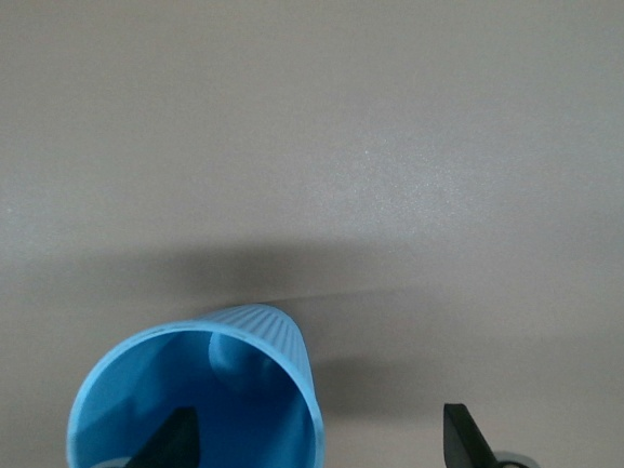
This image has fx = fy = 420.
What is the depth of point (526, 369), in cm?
24.3
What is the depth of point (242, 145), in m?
0.226
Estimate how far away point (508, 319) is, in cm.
24.0
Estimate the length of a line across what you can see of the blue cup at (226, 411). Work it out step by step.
Real span: about 8.1 cm
Opposite edges: (71, 411), (319, 411)
Apparent span = 319 - 71 = 248 px
